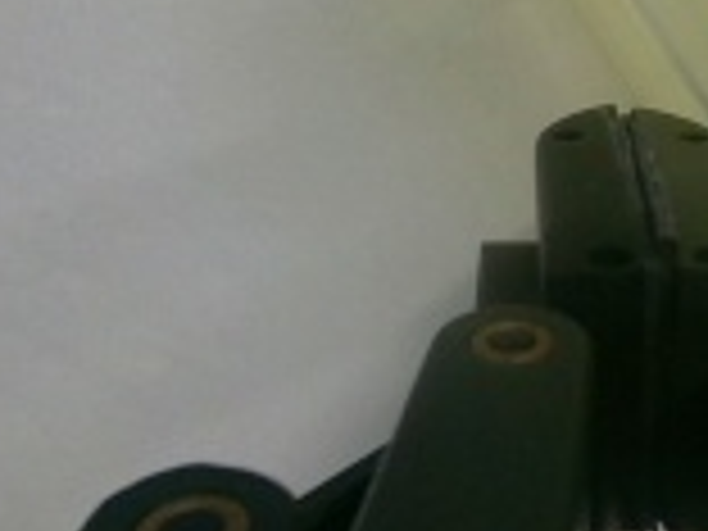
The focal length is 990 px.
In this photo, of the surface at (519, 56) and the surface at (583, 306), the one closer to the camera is the surface at (583, 306).
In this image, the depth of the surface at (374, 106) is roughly 12 cm.
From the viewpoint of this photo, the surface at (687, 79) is 12 cm away.
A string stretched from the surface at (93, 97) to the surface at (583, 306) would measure 7 cm.
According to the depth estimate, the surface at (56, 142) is 12 cm from the camera.
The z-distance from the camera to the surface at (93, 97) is 12 cm.
